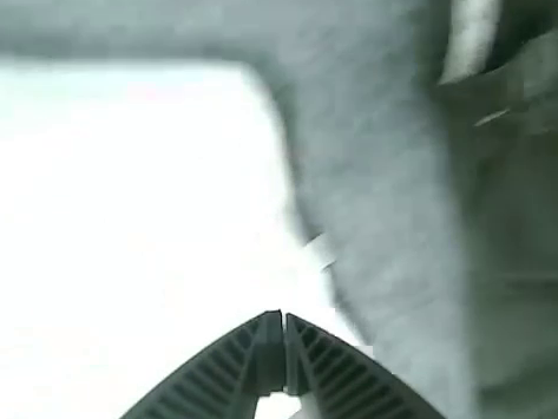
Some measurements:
checking depth order, point (553, 360) or the white shirt at (93, 210) nearer the camera? The white shirt at (93, 210) is closer.
checking depth order, point (184, 52) or point (50, 403) nearer the camera? Point (50, 403) is closer.
checking depth order, point (51, 156) or point (395, 347) nearer the camera? Point (51, 156) is closer.
please estimate depth for point (77, 236) 18.6 cm.
So how far away from us is point (533, 8) in this picture? That's 21.3 cm.
